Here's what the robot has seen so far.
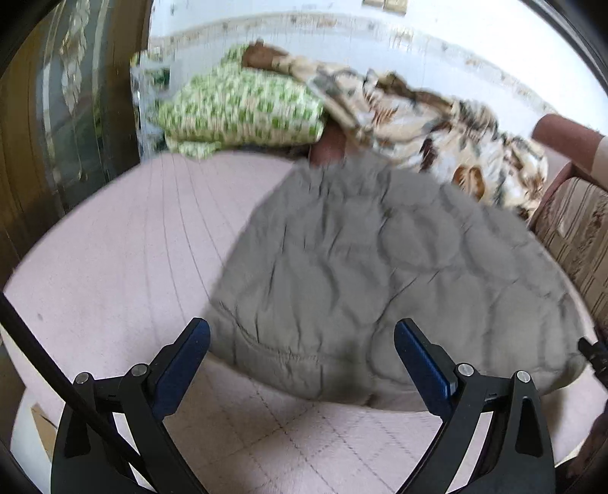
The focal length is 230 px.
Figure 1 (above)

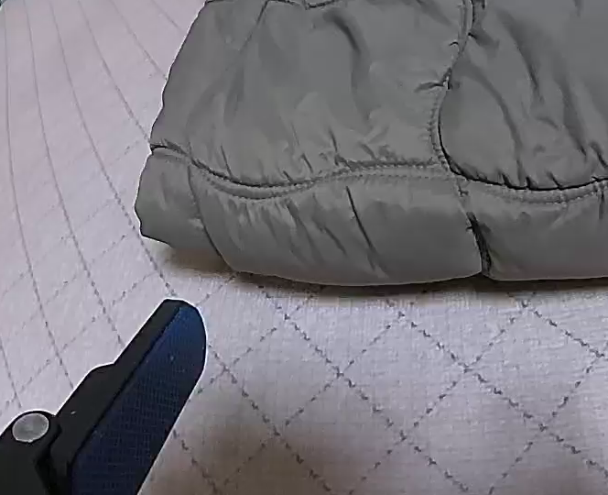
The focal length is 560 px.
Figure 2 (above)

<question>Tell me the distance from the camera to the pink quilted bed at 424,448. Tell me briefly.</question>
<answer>18.4 centimeters, roughly.</answer>
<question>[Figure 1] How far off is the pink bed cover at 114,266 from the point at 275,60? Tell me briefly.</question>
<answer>Roughly 67.3 centimeters in a straight line.</answer>
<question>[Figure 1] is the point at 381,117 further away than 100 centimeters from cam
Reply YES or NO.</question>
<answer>NO.</answer>
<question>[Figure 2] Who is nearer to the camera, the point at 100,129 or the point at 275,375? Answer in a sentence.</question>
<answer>The point at 275,375 is closest.</answer>
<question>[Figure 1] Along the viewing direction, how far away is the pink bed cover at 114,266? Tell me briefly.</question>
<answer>25.8 centimeters from the camera.</answer>
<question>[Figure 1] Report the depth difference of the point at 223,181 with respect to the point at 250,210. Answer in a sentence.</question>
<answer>The point at 223,181 sits 9.3 centimeters further back.</answer>
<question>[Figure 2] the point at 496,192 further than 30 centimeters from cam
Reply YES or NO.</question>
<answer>NO.</answer>
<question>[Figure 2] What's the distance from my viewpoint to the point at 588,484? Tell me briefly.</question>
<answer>About 15.5 centimeters.</answer>
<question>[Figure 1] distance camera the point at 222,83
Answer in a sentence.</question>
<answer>It's 52.9 centimeters away.</answer>
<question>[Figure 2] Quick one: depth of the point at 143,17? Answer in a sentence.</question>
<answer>Its depth is about 48.2 centimeters.</answer>
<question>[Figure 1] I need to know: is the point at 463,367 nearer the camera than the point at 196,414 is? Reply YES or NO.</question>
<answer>YES.</answer>
